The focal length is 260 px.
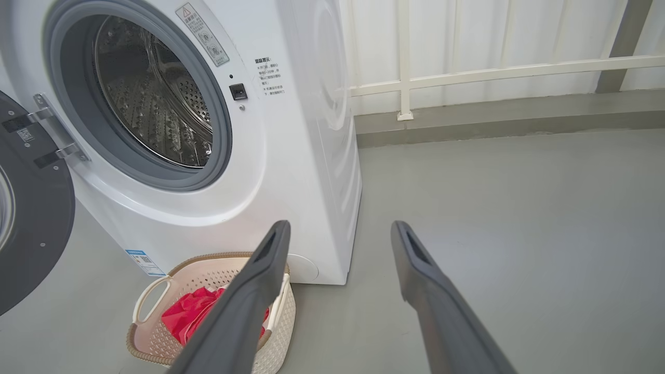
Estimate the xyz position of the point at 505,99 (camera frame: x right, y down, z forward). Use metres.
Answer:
(0.889, -0.547, 1.275)

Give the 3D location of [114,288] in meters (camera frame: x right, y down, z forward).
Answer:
(-0.705, 0.267, 0.812)

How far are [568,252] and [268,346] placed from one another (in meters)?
0.724

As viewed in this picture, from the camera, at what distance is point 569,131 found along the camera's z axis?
1.048 m

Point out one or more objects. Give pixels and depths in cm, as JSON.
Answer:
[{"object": "white railing", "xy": [467, 73], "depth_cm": 114.6}]

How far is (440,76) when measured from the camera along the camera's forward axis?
117.1 cm

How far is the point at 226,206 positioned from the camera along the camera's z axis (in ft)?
1.777

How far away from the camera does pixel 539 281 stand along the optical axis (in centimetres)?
56.4

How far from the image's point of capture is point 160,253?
26.76 inches

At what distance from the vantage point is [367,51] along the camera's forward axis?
1209 millimetres

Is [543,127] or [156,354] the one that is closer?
[156,354]

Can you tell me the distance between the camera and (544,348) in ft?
1.494

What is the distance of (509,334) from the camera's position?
489 mm

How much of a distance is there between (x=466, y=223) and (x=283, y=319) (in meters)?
0.581

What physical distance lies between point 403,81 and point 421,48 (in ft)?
0.516

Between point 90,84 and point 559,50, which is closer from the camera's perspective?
point 90,84

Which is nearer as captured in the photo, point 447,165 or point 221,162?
point 221,162

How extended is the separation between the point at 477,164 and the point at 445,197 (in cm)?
26.0
